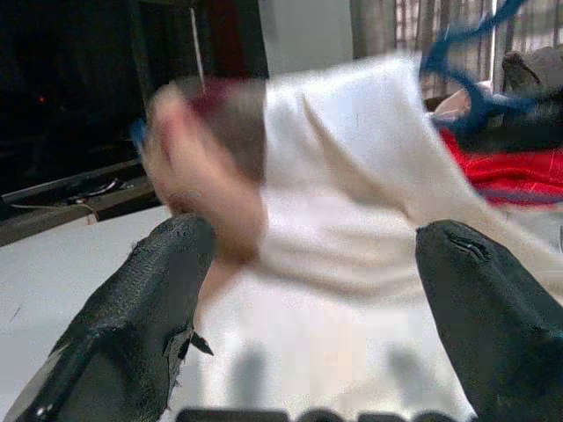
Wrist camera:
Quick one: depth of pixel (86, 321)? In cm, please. 5.9 centimetres
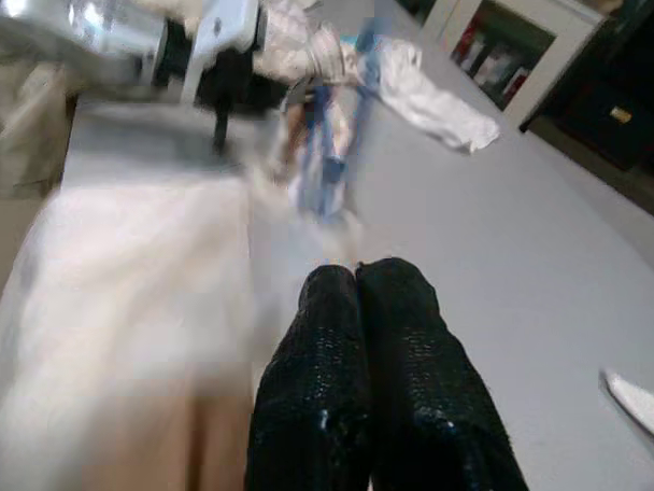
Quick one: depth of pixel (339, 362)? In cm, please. 6.1 centimetres
